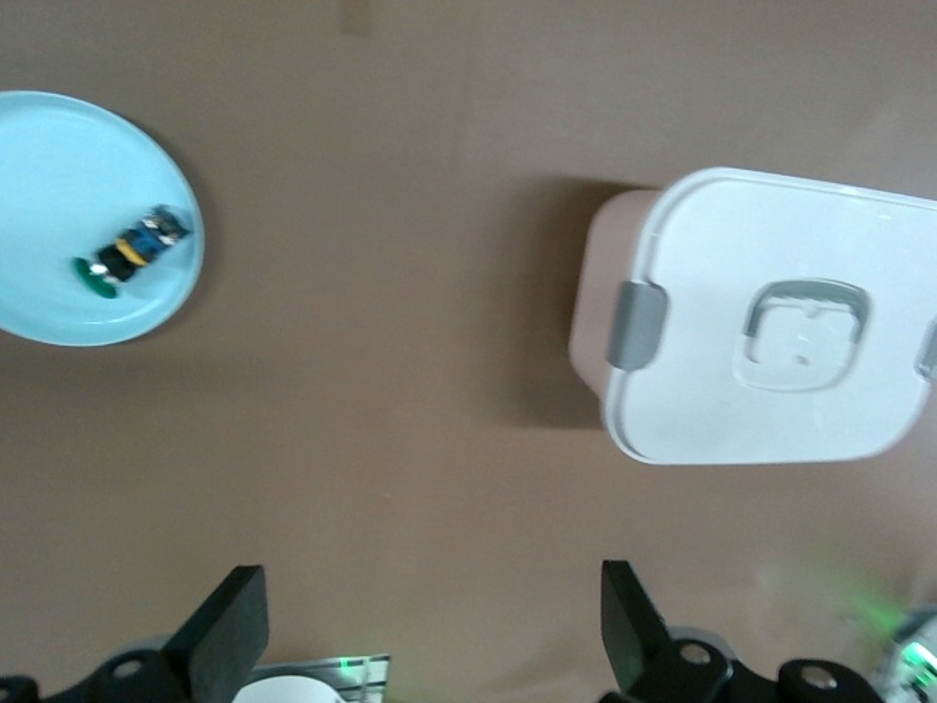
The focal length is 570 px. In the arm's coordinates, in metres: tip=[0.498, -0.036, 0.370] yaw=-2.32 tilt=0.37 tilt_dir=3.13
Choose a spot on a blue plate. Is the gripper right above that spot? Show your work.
Blue plate: at (82, 175)
Going straight down, the gripper lands at: (355, 286)
Error right in the picture ≈ -0.194 m
Error up in the picture ≈ 0.102 m
Picture right, in the arm's axes = (cos(yaw), sin(yaw)) = (cos(-2.32), sin(-2.32)) = (-0.681, -0.732)
Picture up, in the arm's axes = (-sin(yaw), cos(yaw)) = (0.732, -0.681)
Move = error right * picture right + error up * picture up = -0.194 * (-0.681, -0.732) + 0.102 * (0.732, -0.681) = (0.207, 0.073) m
Target = tip + move = (0.498, -0.036) + (0.207, 0.073) = (0.705, 0.037) m
Length of the move = sqrt(0.207^2 + 0.073^2) = 0.219 m
Lined up (within 0.02 m)? 0.219 >= 0.02, so no
